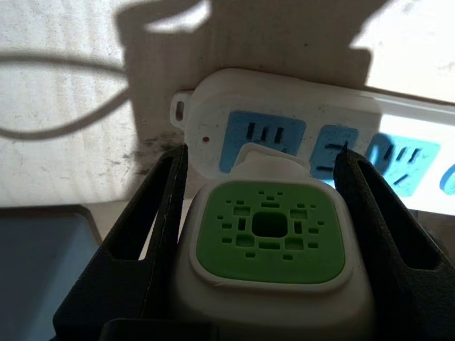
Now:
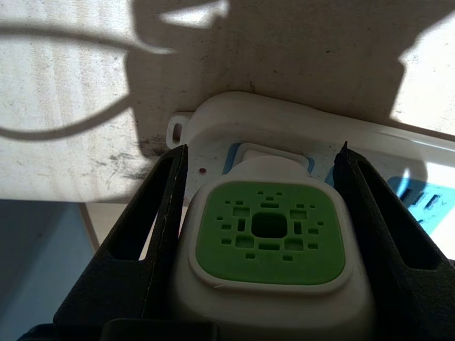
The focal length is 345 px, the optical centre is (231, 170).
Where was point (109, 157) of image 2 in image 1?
[122, 156]
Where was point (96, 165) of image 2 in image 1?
[111, 164]
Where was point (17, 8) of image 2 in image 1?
[38, 31]
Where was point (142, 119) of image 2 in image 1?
[149, 118]
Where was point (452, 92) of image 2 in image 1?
[417, 69]
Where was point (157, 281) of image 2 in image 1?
on the gripper
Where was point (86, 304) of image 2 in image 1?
on the gripper
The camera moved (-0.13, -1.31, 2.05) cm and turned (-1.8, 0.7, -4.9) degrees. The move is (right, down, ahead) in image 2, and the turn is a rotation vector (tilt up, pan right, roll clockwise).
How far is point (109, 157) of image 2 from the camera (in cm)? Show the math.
Match in image 1: (122, 156)
Lens distortion: small
Without the rotation = (122, 156) rotated by (1.8, -0.7, 4.9) degrees = (119, 136)
Shift in y = 136 - 157 = -21 px
Pixels from centre = 136 - 170 = -34 px
Depth = (focal length · move down - pixels from centre · move ahead) / shift = (345 · (-1.31) - (-34) · 2.05) / (-21) = (-451.95 - (-69.7)) / (-21) = -382.25 / (-21) = 18.2 cm
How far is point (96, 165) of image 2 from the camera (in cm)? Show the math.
Match in image 1: (111, 164)
Lens distortion: small
Without the rotation = (111, 164) rotated by (1.8, -0.7, 4.9) degrees = (107, 143)
Shift in y = 143 - 165 = -22 px
Pixels from centre = 143 - 170 = -27 px
Depth = (focal length · move down - pixels from centre · move ahead) / shift = (345 · (-1.31) - (-27) · 2.05) / (-22) = (-451.95 - (-55.35)) / (-22) = -396.6 / (-22) = 18.0 cm
